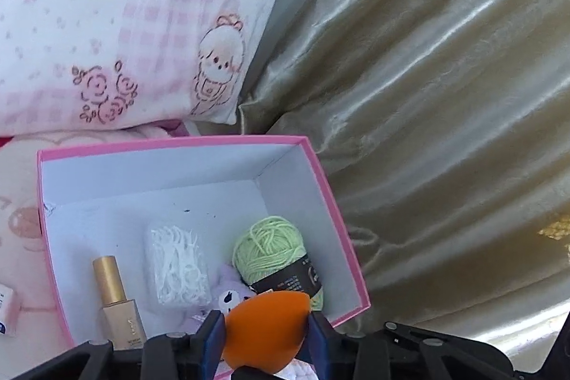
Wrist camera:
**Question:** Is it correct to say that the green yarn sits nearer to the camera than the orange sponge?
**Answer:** no

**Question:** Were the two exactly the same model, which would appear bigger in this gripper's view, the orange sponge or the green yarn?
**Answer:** the orange sponge

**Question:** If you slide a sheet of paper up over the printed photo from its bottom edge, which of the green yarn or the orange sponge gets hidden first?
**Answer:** the orange sponge

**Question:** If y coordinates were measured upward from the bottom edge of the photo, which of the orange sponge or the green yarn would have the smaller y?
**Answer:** the orange sponge

